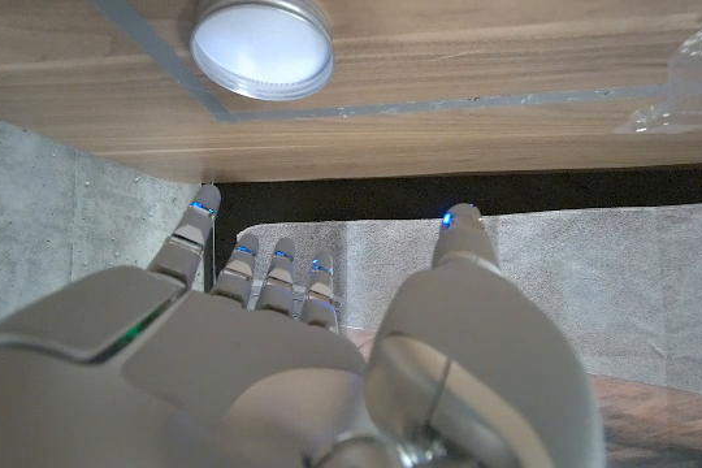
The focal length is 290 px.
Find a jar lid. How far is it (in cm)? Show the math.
Pixel: (261, 47)
Edges: (190, 50), (332, 50)
Size in pixels = 332 − 190 = 142 px
Real size ≈ 8.5 cm
Depth = focal length × real size ÷ size in pixels = 290 × 8.5 ÷ 142 = 17.4 cm
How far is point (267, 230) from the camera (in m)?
0.481
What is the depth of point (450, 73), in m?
0.209
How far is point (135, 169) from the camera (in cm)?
46.3
